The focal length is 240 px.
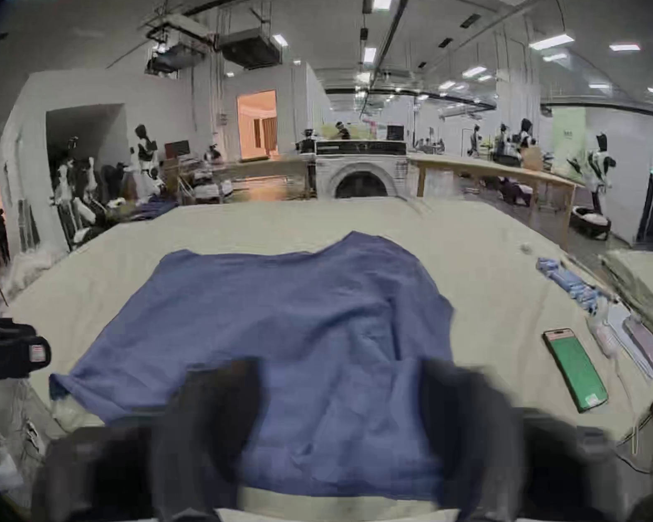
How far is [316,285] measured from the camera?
0.43 m

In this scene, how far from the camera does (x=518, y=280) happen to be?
16.62 inches

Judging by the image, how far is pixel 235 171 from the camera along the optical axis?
1.57 m

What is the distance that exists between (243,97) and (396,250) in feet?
22.54

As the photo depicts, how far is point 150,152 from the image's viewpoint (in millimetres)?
2830

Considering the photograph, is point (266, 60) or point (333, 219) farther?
point (266, 60)

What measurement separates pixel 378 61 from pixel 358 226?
26.840 ft

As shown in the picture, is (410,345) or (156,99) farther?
(156,99)

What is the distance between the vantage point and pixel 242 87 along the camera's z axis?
500.4cm

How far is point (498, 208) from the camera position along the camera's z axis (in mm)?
3005

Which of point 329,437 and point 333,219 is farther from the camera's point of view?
point 333,219

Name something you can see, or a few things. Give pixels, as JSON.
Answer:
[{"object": "phone", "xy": [574, 369]}]

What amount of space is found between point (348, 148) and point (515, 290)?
124.4cm

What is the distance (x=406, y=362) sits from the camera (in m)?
0.28

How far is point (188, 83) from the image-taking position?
4.26 m

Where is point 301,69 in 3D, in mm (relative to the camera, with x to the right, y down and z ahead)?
(-717, -5008, 4819)

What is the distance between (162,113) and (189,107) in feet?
3.13

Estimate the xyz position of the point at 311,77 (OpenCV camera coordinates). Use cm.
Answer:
(-49.1, -511.0, 527.8)
